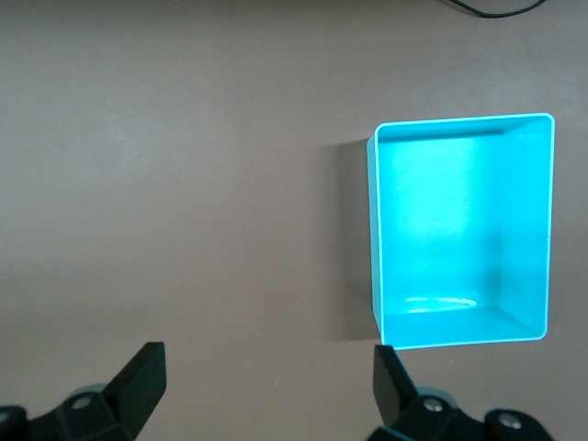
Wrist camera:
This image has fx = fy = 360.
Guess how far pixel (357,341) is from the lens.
roughly 621 mm
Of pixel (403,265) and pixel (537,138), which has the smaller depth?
pixel (537,138)
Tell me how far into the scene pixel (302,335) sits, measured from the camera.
roughly 619 mm
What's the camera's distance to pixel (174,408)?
roughly 638 mm
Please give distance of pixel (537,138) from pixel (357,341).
roughly 422 mm
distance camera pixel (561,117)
roughly 567 mm
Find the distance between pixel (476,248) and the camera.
roughly 600 mm
